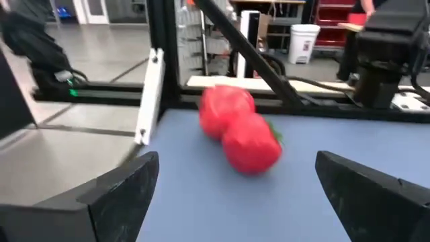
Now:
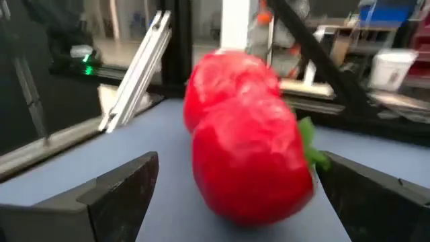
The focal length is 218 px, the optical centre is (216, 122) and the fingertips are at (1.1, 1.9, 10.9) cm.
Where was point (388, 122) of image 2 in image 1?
[306, 107]
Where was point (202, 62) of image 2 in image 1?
[209, 93]
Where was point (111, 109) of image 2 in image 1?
[139, 128]
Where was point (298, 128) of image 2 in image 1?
[270, 128]
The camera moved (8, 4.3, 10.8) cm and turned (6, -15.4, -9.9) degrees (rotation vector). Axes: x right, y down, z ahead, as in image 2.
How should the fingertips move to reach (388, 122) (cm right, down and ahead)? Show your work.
Same point in image 1: (306, 107)
Lens distortion: small
Corrected for the turn = (306, 107) rotated by (-6, 15.4, 9.9) degrees = (385, 153)
Disparity in y = 153 − 122 = 31 px
Pixels from centre = 153 − 122 = 31 px
Depth = (focal length × move down − pixels from centre × move ahead) ÷ disparity = (218 × 4.3 − 31 × 10.8) ÷ 31 = (937.4 − 334.8) ÷ 31 = 602.6 ÷ 31 = 19.4 cm
Right of the camera = (x − centre x) × depth ÷ focal length = (388 − 216) × 19.4 ÷ 218 = 15.3 cm
Down from the camera = (y − centre y) × depth ÷ focal length = (122 − 122) × 19.4 ÷ 218 = 0.0 cm
From the fingertips = (right, down, depth) − fingertips = (15.3, 0.0, 19.4) − (1.1, 1.9, 10.9) = (14.2, -1.9, 8.5) cm
If I closed now, would that point be between the fingertips? no
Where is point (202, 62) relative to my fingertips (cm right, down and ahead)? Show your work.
Same point in image 1: (209, 93)
Lens distortion: small
Corrected for the turn = (209, 93) rotated by (-6, 15.4, 9.9) degrees = (271, 120)
Disparity in x = 271 − 202 = 69 px
Pixels from centre = 271 − 216 = 55 px
Depth = (focal length × move right − pixels from centre × move ahead) ÷ disparity = (218 × 8 − 55 × 10.8) ÷ 69 = (1744 − 594) ÷ 69 = 1150 ÷ 69 = 16.7 cm
Right of the camera = (x − centre x) × depth ÷ focal length = (202 − 216) × 16.7 ÷ 218 = -1.1 cm
Down from the camera = (y − centre y) × depth ÷ focal length = (62 − 122) × 16.7 ÷ 218 = -4.6 cm
From the fingertips = (right, down, depth) − fingertips = (-1.1, -4.6, 16.7) − (1.1, 1.9, 10.9) = (-2.2, -6.5, 5.8) cm
If I closed now, would that point be between the fingertips? no
